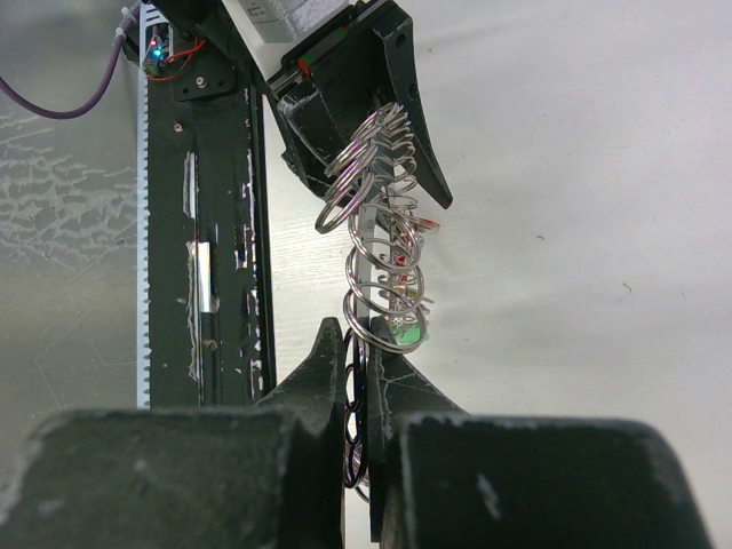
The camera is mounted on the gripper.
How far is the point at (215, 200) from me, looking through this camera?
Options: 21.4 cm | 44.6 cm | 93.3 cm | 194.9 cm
44.6 cm
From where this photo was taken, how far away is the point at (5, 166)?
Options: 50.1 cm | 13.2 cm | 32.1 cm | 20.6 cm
50.1 cm
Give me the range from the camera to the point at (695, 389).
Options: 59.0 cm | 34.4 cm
34.4 cm
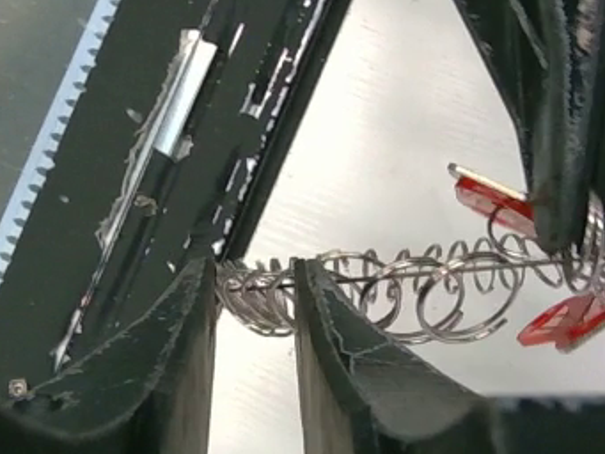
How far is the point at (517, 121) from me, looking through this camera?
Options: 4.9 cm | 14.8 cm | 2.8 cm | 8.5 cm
14.8 cm
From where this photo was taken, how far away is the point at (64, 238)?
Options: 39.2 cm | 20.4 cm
39.2 cm
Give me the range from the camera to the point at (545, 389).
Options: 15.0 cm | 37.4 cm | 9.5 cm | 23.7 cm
37.4 cm
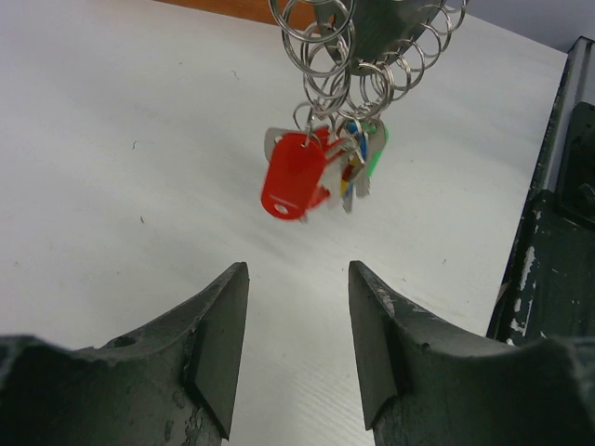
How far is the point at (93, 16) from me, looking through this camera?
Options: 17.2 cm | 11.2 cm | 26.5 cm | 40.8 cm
40.8 cm
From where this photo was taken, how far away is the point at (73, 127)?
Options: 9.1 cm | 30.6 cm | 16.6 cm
30.6 cm
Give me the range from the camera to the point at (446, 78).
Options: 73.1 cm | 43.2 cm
43.2 cm
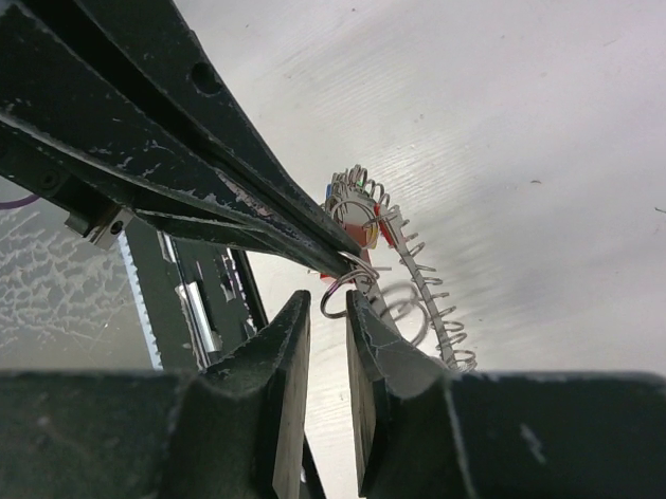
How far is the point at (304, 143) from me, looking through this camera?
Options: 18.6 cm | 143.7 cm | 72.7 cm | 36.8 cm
36.8 cm
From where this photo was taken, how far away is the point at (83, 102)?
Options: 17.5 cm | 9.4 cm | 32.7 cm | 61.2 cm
9.4 cm
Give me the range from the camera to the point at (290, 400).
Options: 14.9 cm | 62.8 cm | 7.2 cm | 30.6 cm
7.2 cm
